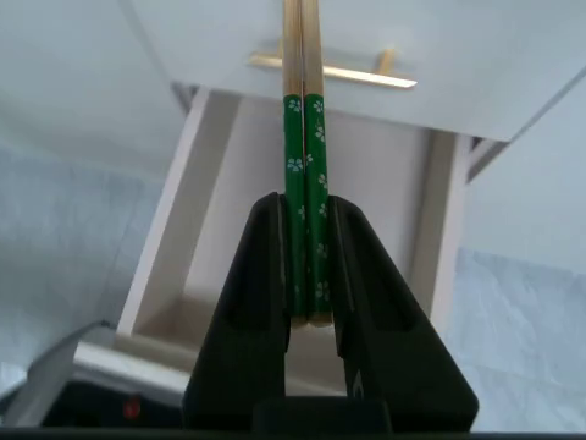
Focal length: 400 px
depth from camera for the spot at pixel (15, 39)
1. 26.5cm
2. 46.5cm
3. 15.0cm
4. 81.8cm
2
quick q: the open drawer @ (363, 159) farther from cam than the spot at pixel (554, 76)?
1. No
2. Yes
2
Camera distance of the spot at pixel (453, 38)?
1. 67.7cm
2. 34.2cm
2
